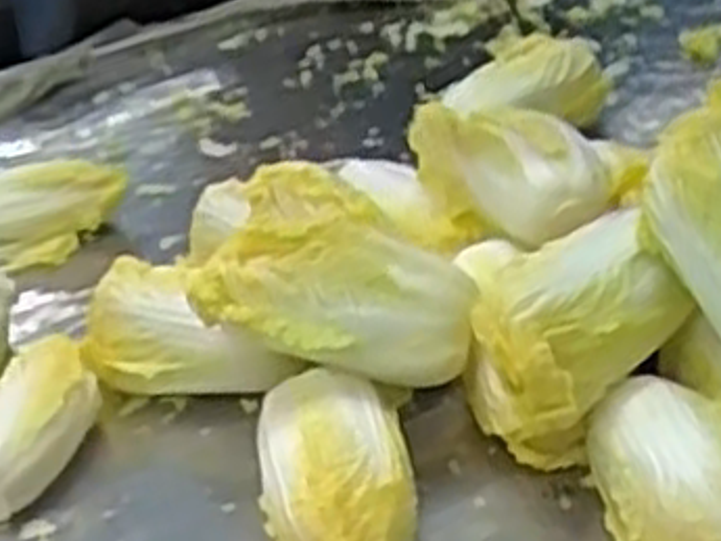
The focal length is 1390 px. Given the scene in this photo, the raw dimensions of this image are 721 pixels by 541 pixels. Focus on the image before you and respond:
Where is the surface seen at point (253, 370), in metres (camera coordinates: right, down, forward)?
(-0.061, 0.057, 0.798)

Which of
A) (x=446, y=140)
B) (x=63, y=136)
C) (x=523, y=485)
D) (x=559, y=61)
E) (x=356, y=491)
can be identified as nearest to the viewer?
(x=356, y=491)

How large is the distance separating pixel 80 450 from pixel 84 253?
235mm

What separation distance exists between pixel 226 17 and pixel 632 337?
0.673 m

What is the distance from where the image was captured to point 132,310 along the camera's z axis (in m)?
0.818

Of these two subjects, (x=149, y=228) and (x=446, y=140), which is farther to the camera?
(x=149, y=228)

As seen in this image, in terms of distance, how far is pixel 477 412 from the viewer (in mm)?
752

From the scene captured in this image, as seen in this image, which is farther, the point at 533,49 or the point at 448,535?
the point at 533,49

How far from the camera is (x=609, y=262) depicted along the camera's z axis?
2.244ft

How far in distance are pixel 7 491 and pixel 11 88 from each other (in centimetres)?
52.3

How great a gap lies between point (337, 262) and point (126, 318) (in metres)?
0.160

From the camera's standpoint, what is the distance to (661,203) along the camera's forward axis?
2.220 ft

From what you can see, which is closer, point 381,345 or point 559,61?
point 381,345

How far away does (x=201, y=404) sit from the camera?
0.820 meters

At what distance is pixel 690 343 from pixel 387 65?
51.0 cm

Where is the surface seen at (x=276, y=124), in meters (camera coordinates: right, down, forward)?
(-0.068, -0.119, 1.133)

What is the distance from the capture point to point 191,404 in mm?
820

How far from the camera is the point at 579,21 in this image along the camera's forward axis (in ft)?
3.983

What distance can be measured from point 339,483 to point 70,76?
0.665m

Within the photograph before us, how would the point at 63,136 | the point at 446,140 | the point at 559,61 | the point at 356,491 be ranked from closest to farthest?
1. the point at 356,491
2. the point at 446,140
3. the point at 559,61
4. the point at 63,136

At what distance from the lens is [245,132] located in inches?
45.14

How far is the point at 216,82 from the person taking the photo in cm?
117.0

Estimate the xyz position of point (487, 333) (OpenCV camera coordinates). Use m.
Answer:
(0.062, 0.031, 0.677)
